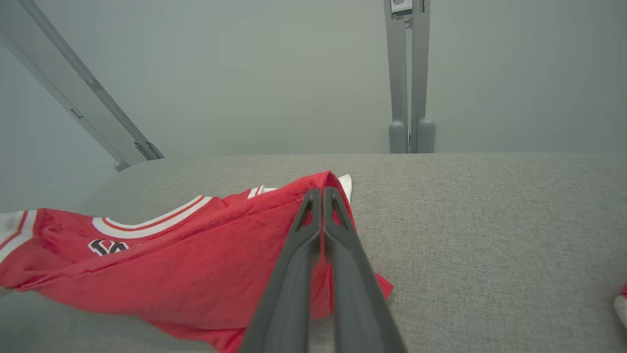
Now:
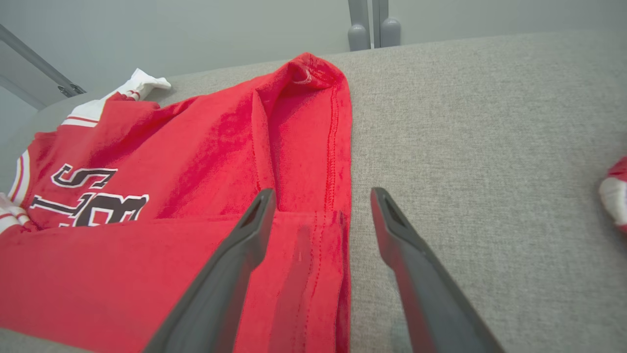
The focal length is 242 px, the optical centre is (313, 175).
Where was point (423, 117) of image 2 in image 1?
[468, 226]
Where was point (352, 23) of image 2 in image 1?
[393, 120]
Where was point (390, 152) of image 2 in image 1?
[442, 253]
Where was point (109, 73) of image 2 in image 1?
[181, 138]
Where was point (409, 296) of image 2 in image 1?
on the gripper
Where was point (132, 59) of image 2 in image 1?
[204, 130]
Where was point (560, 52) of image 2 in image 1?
[579, 178]
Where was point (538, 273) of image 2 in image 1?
out of view
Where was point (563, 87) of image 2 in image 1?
[582, 210]
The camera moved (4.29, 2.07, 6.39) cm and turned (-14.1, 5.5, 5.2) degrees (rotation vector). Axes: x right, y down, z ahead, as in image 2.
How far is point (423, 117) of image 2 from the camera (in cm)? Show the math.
Match in image 1: (468, 226)
Lens distortion: small
With the camera's turn undone = (468, 226) rotated by (14.1, -5.5, -5.2) degrees = (436, 152)
Disparity in y = 152 - 117 = 35 px
Pixels from centre = 152 - 175 = -23 px
Depth = (focal length * move down - pixels from centre * move ahead) / disparity = (242 * 2.07 - (-23) * 6.39) / 35 = (500.94 - (-146.97)) / 35 = 647.91 / 35 = 18.5 cm
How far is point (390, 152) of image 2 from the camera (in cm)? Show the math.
Match in image 1: (442, 253)
Lens distortion: small
With the camera's turn undone = (442, 253) rotated by (14.1, -5.5, -5.2) degrees = (412, 179)
Disparity in y = 179 - 152 = 27 px
Pixels from centre = 179 - 175 = 4 px
Depth = (focal length * move down - pixels from centre * move ahead) / disparity = (242 * 2.07 - 4 * 6.39) / 27 = (500.94 - 25.56) / 27 = 475.38 / 27 = 17.6 cm
